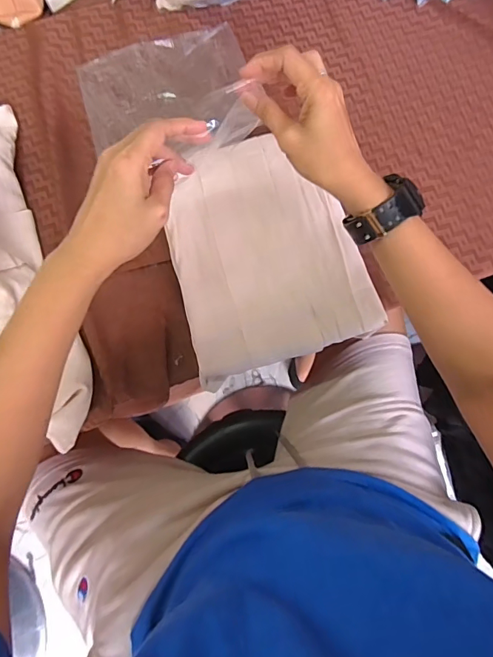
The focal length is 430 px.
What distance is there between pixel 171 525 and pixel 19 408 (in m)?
0.270

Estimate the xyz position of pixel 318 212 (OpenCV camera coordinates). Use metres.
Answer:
(0.086, -0.140, 0.493)

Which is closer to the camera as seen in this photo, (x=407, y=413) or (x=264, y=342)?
(x=264, y=342)

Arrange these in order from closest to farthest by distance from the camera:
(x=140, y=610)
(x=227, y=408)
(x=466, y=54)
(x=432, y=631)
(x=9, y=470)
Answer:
1. (x=432, y=631)
2. (x=9, y=470)
3. (x=140, y=610)
4. (x=466, y=54)
5. (x=227, y=408)

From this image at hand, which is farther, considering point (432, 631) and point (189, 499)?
point (189, 499)

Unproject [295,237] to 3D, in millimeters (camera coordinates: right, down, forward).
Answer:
(59, -110, 496)

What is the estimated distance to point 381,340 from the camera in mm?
594

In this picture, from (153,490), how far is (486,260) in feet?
1.602

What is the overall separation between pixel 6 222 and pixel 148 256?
16.8cm

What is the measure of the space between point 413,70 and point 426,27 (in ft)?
0.261

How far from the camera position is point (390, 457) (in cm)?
55.8

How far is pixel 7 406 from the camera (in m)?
0.313

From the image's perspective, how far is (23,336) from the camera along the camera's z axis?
0.320 m

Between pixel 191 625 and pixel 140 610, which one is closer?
pixel 191 625

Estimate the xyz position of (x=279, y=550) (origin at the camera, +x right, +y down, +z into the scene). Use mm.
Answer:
(29, 182, 400)

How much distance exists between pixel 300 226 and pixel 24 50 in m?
0.465

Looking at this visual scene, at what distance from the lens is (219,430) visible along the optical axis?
2.242 ft

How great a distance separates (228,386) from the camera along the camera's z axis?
113.7 cm

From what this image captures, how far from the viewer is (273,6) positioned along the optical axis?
559mm

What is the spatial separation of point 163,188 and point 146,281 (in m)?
0.179

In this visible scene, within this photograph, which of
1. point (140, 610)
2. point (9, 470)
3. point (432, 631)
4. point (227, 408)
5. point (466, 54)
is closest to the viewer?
point (432, 631)

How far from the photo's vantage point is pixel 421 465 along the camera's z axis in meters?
0.563

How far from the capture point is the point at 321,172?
0.344 meters
